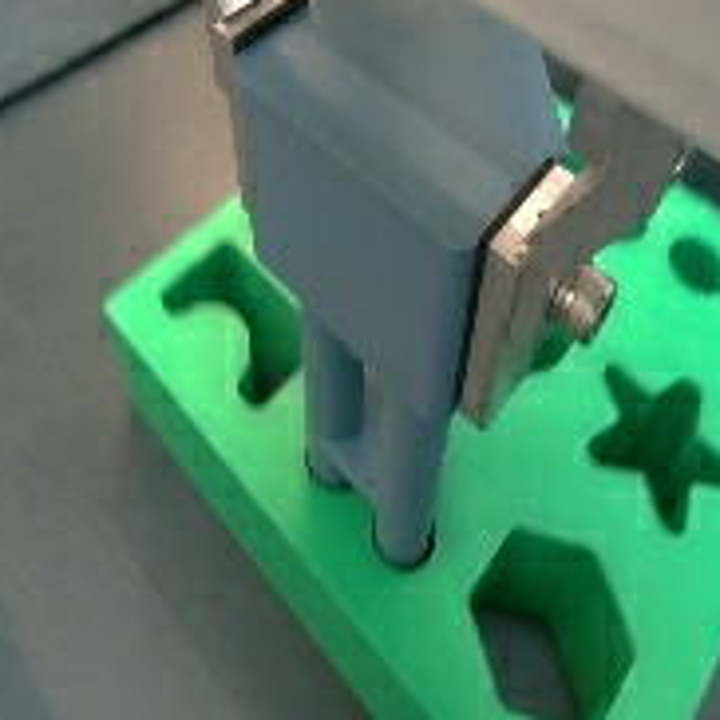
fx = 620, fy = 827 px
1. Tell me the distance from the viewpoint to the spot at pixel x=389, y=25. Reply in plain English.
13.8 centimetres, roughly.
2. Please estimate how far the spot at pixel x=630, y=595 lies from the spot at pixel x=81, y=393. Reply in plain English.
That's roughly 24.0 centimetres.
3. Distance of the spot at pixel x=599, y=532 from the lens? Reply in plain English.
Roughly 21.4 centimetres from the viewpoint.
4. Which of the spot at pixel x=81, y=393 and the spot at pixel x=630, y=595 is the camera farther from? Reply in plain English.
I'd go with the spot at pixel x=81, y=393.
5. Can you tell how far the spot at pixel x=714, y=112 is from the camera? Reply in plain English.
That's 6.8 centimetres.
6. Nearer to camera: the spot at pixel x=9, y=611, or the spot at pixel x=417, y=480? Reply in plain English.
The spot at pixel x=417, y=480 is the nearer one.
